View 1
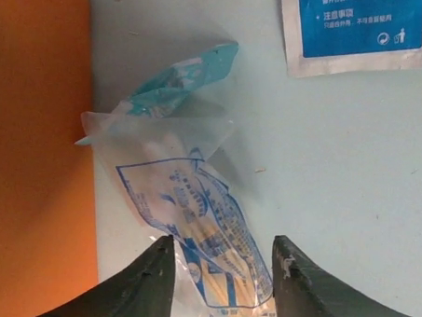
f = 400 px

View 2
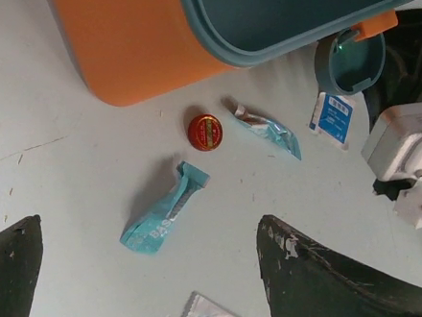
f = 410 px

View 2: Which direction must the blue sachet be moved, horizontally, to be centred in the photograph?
Right.

